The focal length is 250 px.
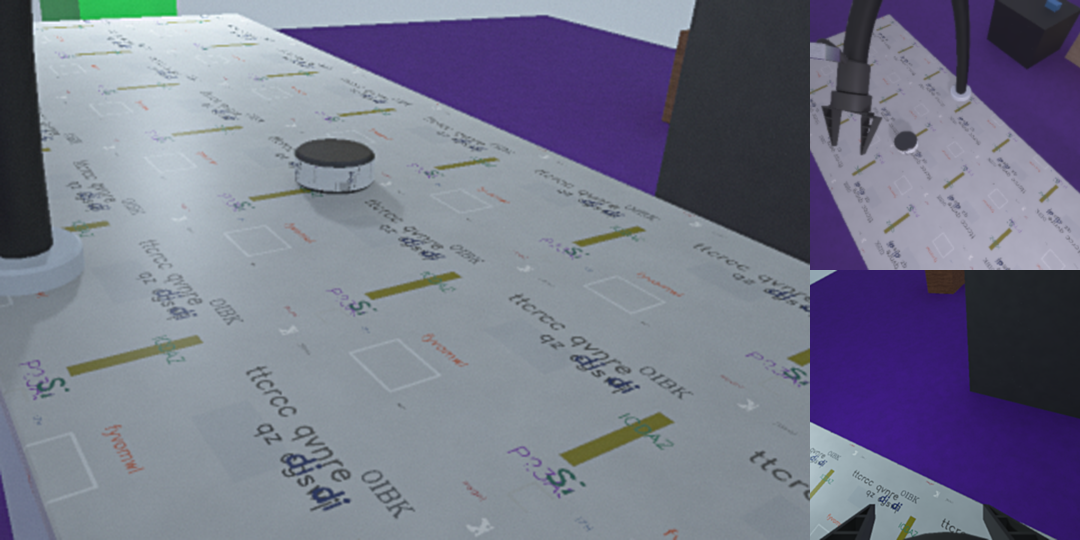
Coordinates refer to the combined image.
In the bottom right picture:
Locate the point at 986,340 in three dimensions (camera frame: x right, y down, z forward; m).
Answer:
(0.234, -0.372, 1.465)

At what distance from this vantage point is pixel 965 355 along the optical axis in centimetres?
213.9

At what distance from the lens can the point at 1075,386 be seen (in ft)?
4.65

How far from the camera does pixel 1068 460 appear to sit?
137.3 centimetres

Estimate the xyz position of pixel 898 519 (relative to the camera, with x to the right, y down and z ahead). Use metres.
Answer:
(-0.089, 0.218, 0.464)

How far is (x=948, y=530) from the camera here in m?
0.45

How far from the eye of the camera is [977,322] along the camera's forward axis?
4.629ft

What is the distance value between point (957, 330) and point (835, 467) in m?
2.12

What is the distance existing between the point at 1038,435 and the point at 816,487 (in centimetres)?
127.2

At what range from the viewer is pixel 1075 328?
1218 mm

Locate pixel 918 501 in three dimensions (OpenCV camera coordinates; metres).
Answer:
(-0.053, 0.190, 0.487)

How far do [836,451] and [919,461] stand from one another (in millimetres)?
886

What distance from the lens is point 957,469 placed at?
138.9 cm

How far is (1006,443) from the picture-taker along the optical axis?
4.856ft

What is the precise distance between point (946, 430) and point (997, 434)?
0.30m

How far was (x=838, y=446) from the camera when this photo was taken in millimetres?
603

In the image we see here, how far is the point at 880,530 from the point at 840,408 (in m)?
1.56
